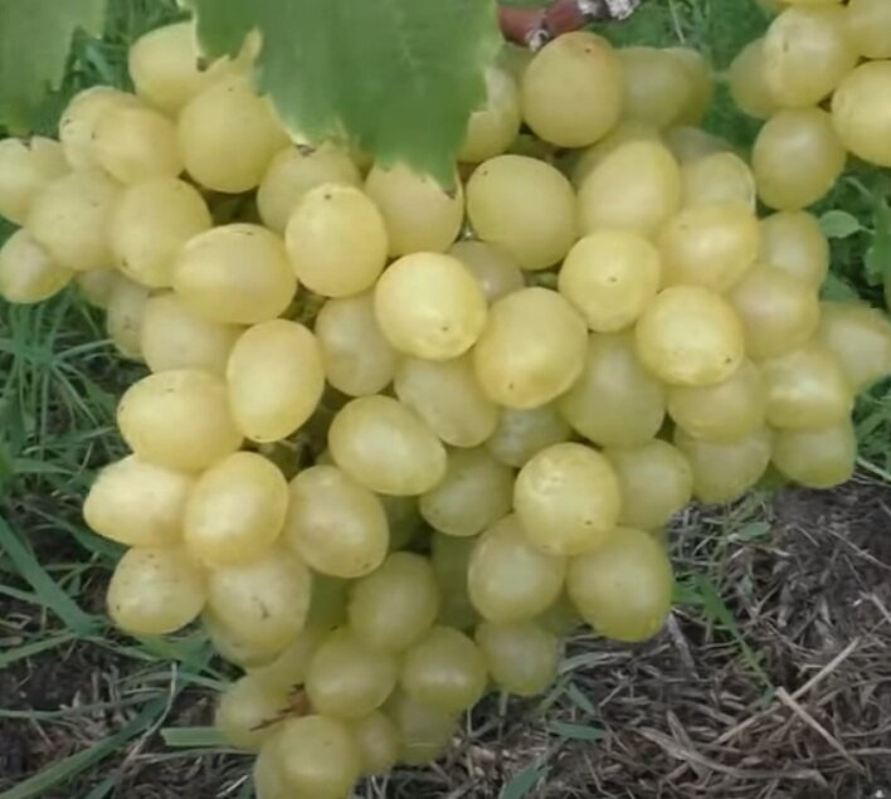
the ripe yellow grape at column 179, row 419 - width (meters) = 0.021
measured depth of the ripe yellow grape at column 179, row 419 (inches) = 21.3
